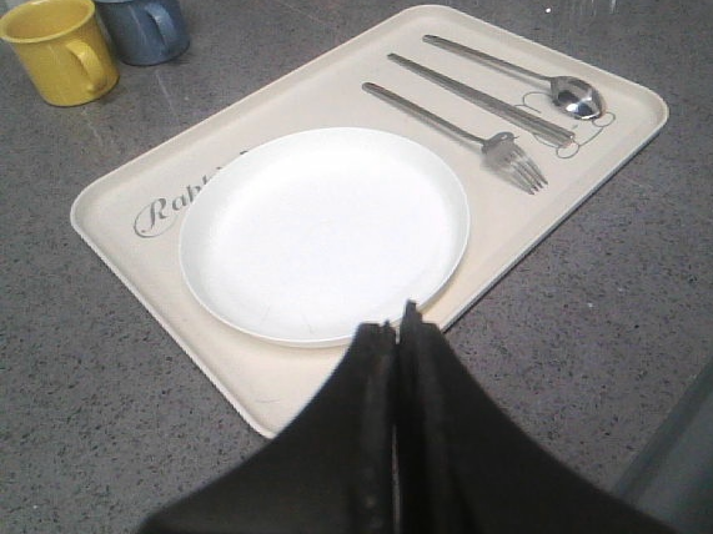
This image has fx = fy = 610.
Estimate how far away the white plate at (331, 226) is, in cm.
38.7
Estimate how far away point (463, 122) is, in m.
0.482
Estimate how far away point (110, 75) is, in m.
0.532
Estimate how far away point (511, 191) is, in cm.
42.6
